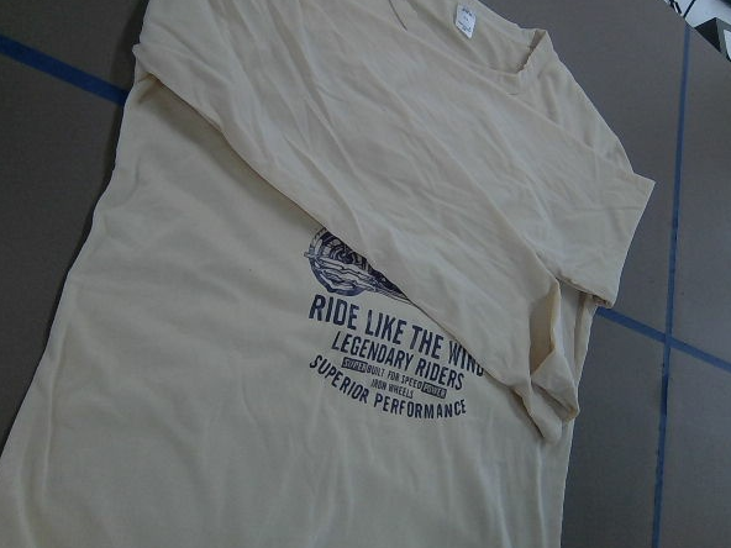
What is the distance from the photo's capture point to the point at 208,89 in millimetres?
347

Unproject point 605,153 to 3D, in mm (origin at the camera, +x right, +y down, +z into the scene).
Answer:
(237, -119, 566)

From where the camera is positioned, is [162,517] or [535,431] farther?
[535,431]

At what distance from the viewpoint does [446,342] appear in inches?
16.64

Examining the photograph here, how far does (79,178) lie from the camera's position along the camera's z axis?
31.0 centimetres

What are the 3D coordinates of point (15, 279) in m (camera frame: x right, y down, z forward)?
(-0.175, 0.003, 0.288)

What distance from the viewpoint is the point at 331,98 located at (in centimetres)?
40.1

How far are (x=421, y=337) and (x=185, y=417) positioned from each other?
0.171 metres

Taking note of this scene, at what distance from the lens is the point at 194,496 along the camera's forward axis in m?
0.317

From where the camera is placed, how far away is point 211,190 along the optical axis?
347 millimetres

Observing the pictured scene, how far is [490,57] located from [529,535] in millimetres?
395

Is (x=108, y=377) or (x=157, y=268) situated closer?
(x=108, y=377)

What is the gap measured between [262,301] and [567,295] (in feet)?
0.949

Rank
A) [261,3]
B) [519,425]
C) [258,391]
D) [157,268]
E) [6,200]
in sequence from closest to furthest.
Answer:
[6,200]
[157,268]
[258,391]
[261,3]
[519,425]

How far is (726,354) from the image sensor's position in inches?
25.34

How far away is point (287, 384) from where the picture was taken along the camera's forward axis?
0.355 meters

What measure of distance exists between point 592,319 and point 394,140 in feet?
0.821

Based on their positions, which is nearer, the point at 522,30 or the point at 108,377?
the point at 108,377

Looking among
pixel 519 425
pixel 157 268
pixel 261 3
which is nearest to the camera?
pixel 157 268

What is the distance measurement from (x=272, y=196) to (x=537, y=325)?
0.246 meters

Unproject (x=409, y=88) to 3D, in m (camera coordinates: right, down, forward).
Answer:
(0.034, -0.143, 0.442)

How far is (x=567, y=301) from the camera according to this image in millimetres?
510

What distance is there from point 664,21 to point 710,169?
183 mm
